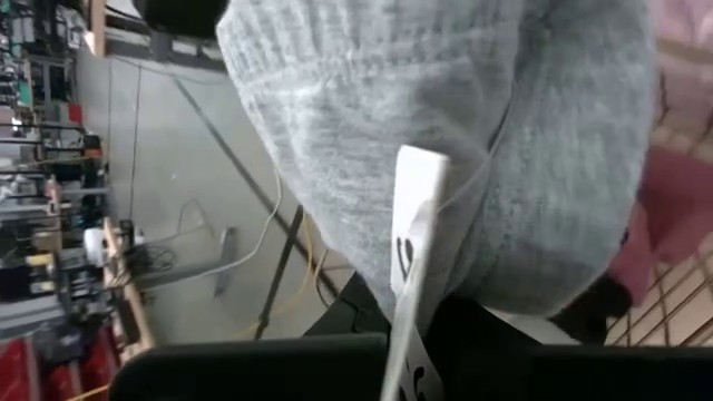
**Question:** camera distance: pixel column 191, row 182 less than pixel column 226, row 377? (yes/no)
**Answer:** No.

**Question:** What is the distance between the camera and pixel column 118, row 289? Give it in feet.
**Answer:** Roughly 7.1 ft.

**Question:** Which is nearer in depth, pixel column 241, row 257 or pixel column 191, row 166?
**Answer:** Pixel column 241, row 257.

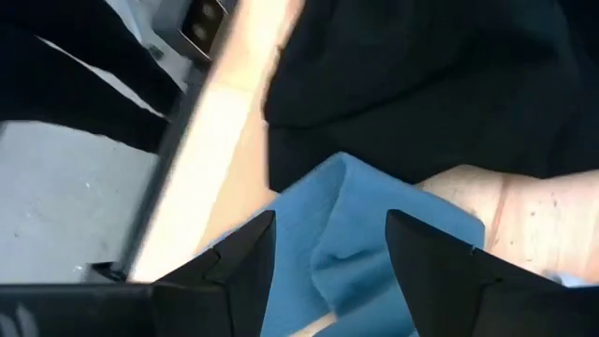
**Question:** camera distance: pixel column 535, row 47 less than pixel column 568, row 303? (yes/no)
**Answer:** No.

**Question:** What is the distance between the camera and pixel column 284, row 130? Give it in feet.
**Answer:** Roughly 0.7 ft.

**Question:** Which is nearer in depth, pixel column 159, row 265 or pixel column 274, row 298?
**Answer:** Pixel column 274, row 298.

